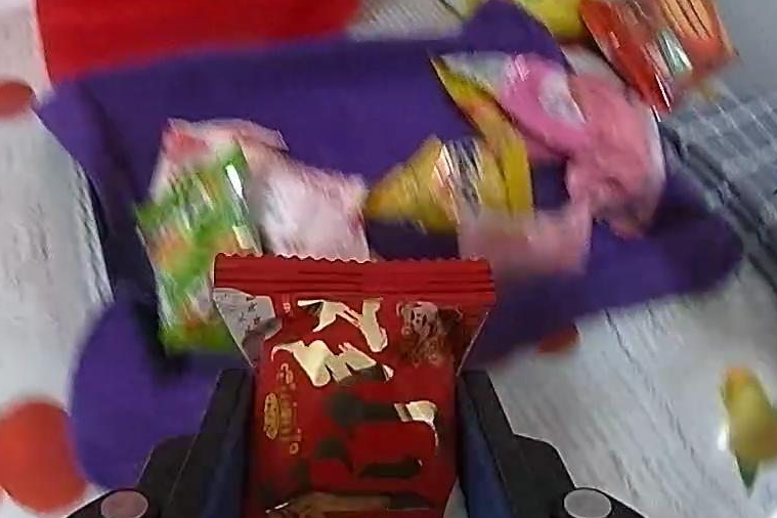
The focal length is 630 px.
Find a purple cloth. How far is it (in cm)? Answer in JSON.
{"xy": [354, 104], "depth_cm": 39.1}
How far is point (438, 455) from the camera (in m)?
0.101
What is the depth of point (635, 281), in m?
0.310
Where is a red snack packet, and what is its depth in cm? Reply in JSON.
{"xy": [354, 349], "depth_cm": 10.6}
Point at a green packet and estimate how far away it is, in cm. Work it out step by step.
Location: (201, 220)
Endpoints: (151, 265), (259, 244)
Size in pixels = √((259 − 151)² + (265 − 244)²) = 110 px
Real size ≈ 4.5 cm
Distance from the camera = focal length × real size ÷ size in pixels = 630 × 4.5 ÷ 110 = 25.8 cm
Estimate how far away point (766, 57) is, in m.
0.606
